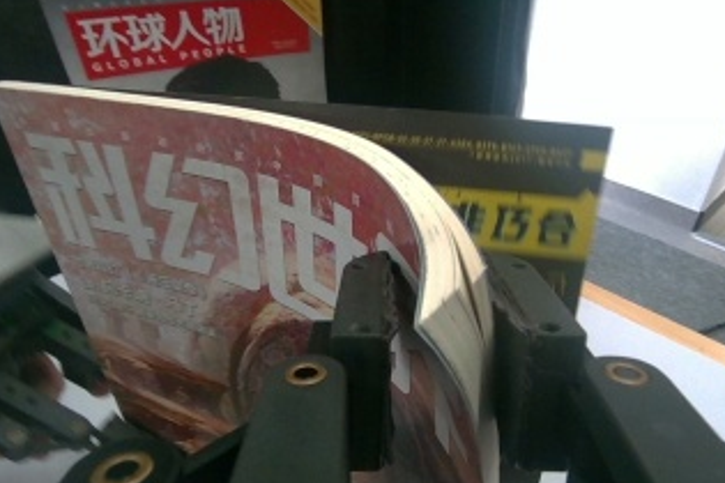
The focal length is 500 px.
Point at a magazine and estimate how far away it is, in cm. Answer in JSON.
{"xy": [210, 40], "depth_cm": 41.8}
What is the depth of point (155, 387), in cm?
21.6
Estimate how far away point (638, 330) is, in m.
0.450
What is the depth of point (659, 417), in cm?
6.1
